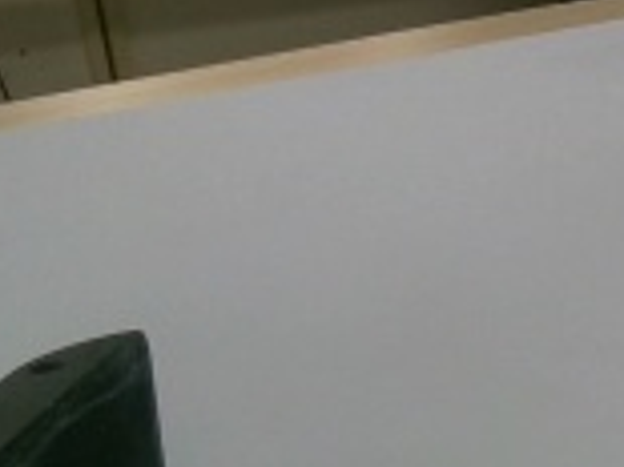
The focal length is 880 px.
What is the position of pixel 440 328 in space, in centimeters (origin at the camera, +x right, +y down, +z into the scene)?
(4.3, 3.2, 29.0)

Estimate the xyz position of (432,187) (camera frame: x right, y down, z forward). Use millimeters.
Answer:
(53, -20, 377)

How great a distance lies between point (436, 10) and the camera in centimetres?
183.2

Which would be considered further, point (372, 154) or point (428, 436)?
point (372, 154)

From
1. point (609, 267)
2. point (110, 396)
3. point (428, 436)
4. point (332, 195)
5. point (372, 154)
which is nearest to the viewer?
point (110, 396)

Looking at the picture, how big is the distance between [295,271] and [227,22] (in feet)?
4.532

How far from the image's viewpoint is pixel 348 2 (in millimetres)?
1738

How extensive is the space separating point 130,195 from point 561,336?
0.627 ft

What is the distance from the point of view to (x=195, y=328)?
0.300m

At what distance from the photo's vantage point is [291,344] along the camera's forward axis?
11.33 inches

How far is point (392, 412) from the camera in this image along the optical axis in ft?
0.839

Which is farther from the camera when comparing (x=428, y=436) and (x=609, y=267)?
(x=609, y=267)

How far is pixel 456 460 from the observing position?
236 millimetres

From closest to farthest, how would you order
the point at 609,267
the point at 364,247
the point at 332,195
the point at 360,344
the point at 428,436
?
the point at 428,436 → the point at 360,344 → the point at 609,267 → the point at 364,247 → the point at 332,195

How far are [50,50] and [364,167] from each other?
1.231m

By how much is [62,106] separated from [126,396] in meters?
0.461

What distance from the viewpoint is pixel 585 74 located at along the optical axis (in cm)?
48.5

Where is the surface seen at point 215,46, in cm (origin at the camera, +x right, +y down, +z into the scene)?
(-16.1, -33.1, 165.8)

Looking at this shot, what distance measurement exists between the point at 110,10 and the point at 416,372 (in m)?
1.378

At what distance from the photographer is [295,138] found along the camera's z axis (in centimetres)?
42.2

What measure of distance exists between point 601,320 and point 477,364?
5.0cm

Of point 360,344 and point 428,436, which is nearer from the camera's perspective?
point 428,436

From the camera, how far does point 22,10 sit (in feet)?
4.841
